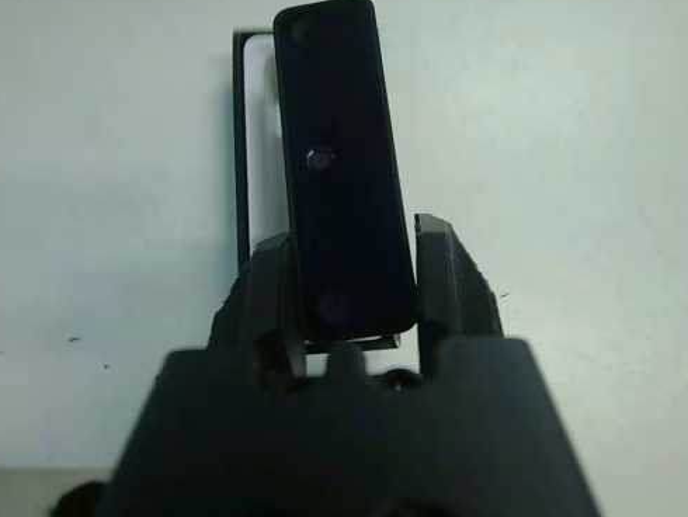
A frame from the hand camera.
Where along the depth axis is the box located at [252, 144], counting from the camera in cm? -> approx. 14.9cm
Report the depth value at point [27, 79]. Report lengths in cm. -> approx. 16.3cm
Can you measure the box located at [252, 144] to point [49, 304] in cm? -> approx. 9.4cm
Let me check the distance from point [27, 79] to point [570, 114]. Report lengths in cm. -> approx. 21.3cm
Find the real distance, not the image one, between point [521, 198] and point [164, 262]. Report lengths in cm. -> approx. 13.7cm
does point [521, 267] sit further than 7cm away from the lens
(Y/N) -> Y
